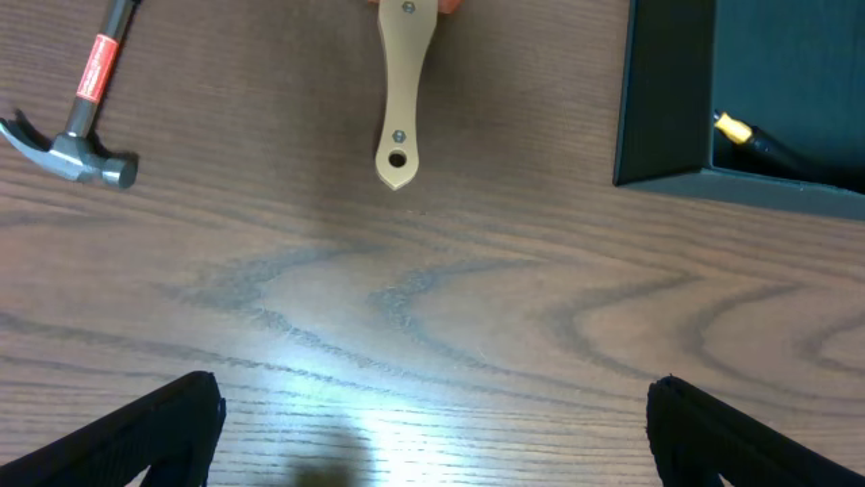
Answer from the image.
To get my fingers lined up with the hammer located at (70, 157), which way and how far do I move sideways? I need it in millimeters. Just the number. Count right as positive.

-190

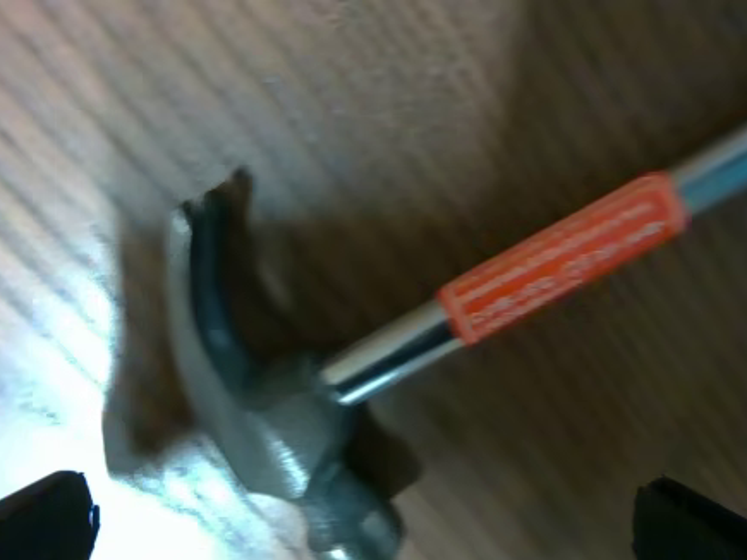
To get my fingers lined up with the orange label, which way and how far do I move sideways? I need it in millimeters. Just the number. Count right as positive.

+31

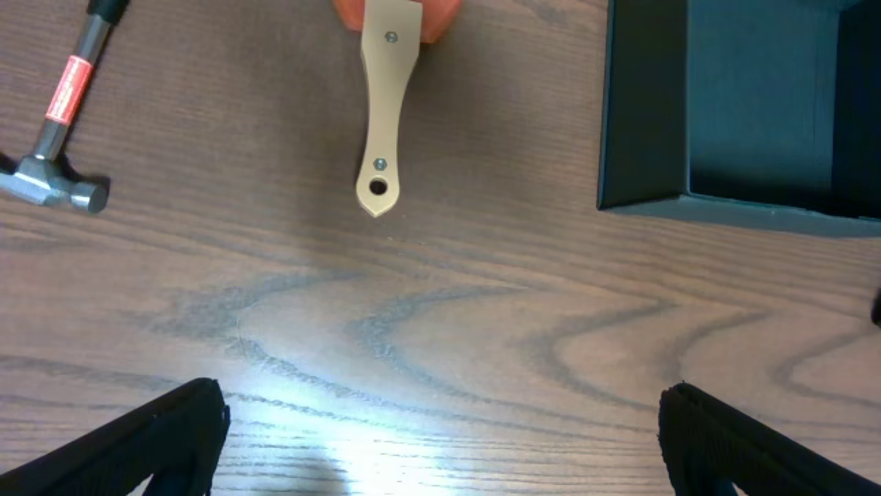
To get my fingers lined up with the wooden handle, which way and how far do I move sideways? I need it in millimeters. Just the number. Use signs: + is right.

-33

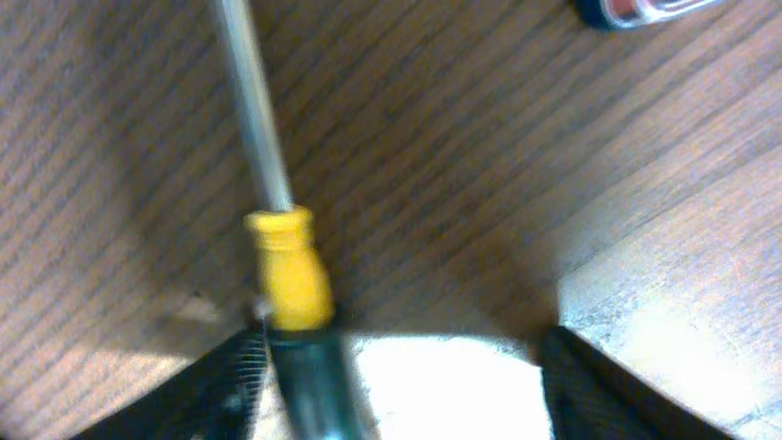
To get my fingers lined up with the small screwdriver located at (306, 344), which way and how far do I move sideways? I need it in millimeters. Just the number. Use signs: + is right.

-18

